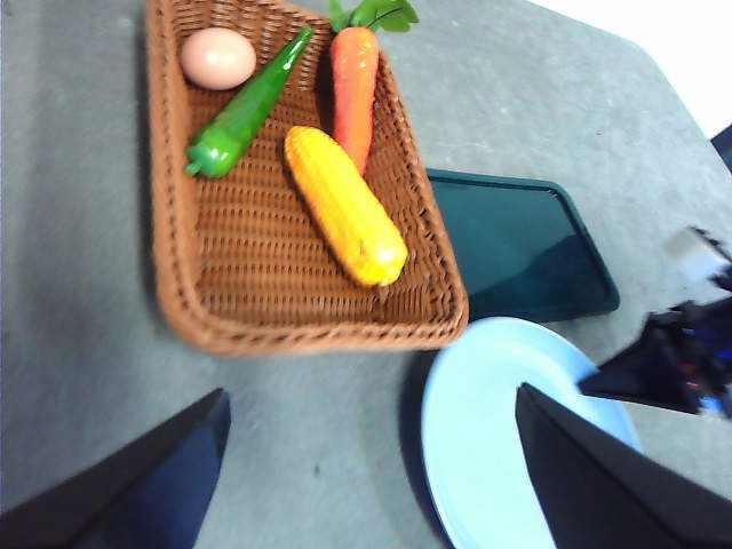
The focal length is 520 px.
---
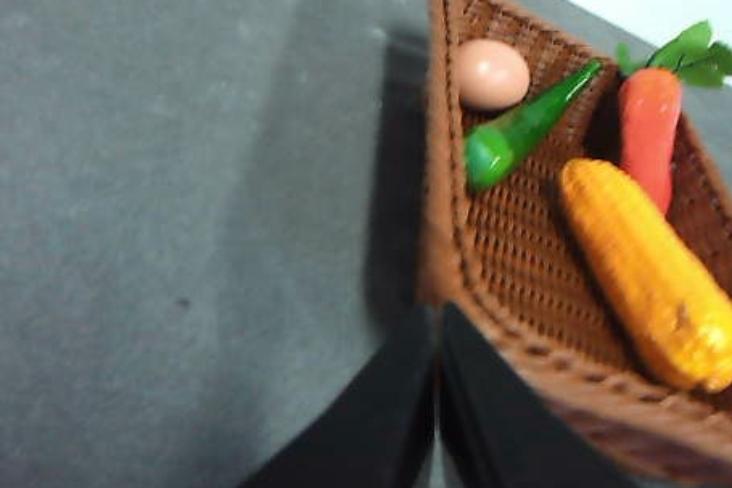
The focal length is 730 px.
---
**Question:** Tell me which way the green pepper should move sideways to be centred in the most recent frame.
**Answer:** Left.

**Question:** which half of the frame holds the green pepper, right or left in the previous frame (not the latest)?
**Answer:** Left.

